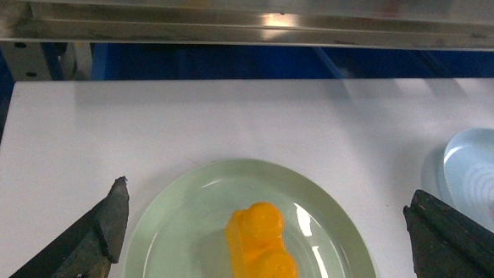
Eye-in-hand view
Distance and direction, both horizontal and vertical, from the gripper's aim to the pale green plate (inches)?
left 2 / down 5
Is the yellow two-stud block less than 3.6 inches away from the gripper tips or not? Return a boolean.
False
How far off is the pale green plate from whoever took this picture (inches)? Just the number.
10
